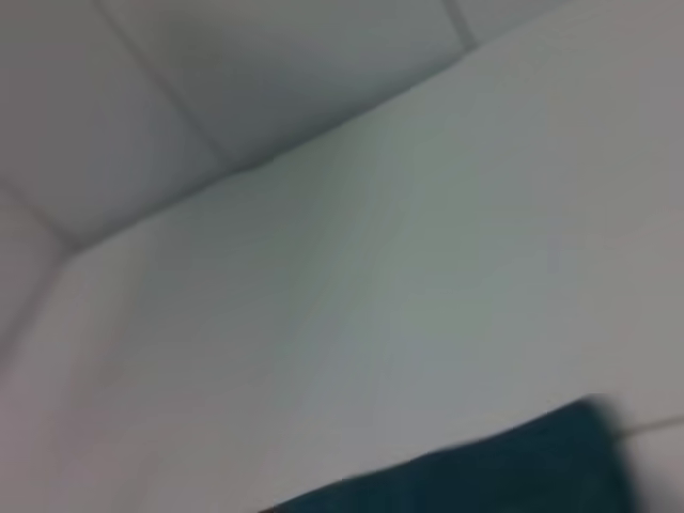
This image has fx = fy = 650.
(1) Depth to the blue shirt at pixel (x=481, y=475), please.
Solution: ~37.1 cm
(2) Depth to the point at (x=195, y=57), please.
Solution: ~86.3 cm
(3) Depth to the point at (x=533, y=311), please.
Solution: ~43.9 cm
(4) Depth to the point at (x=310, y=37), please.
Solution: ~82.3 cm
